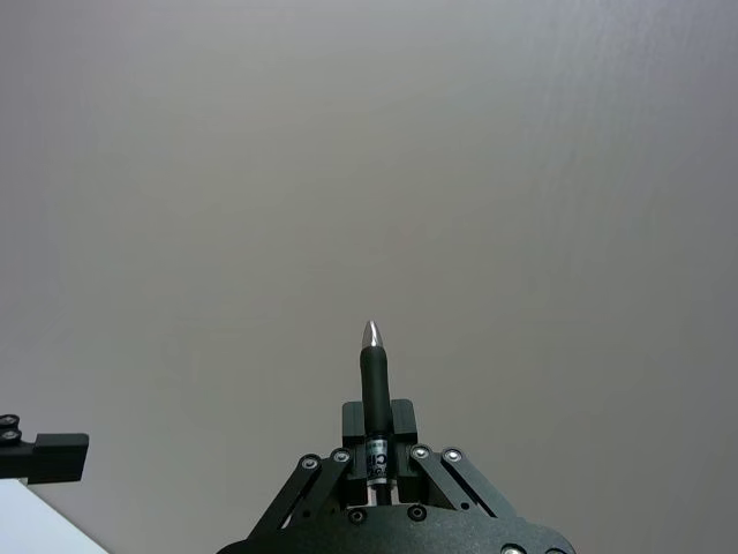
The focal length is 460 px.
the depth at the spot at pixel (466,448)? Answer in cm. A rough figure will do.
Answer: 29 cm.
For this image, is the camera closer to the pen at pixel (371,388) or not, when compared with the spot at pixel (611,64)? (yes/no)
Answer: Yes.
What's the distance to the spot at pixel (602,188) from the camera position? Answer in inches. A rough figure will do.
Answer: 11 in.
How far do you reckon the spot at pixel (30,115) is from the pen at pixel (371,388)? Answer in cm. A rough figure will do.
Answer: 60 cm.
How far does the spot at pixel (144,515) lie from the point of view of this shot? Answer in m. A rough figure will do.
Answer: 0.39 m.
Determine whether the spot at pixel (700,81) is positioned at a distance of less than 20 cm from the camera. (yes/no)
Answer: No.
